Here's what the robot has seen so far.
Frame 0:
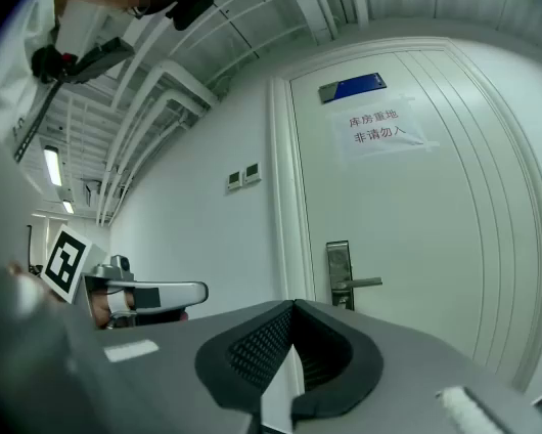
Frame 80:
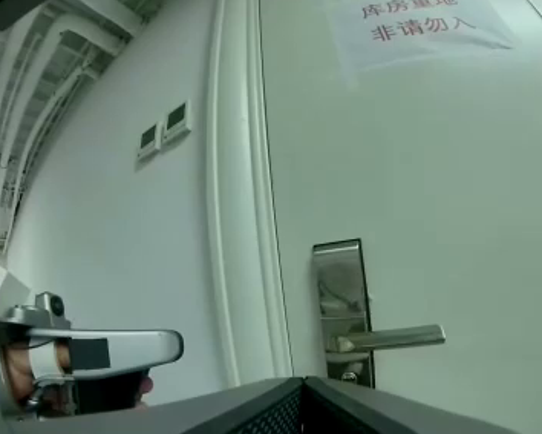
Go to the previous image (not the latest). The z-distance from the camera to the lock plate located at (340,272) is 42.7cm.
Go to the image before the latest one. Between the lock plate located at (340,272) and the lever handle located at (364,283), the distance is 8.7cm.
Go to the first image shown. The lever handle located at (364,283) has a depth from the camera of 35.0cm.
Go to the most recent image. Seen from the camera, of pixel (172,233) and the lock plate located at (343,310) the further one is pixel (172,233).
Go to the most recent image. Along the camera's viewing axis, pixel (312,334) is 30.0cm out.
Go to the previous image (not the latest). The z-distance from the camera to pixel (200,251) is 83.1cm.
